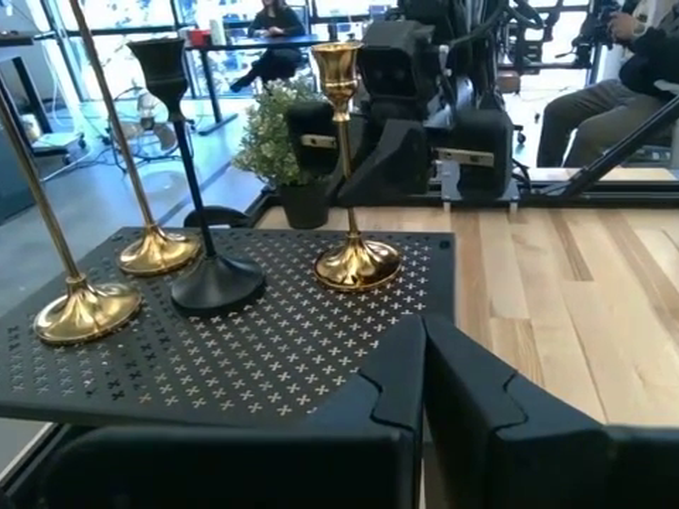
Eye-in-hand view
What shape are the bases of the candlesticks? Round and flared
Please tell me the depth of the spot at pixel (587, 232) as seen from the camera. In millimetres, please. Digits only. 669
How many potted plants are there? One potted plant
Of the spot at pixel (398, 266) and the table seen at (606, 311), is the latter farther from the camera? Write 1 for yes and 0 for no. 1
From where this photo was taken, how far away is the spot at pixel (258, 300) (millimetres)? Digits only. 357
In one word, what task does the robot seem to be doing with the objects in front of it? Arranging
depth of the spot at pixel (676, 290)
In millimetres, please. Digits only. 524
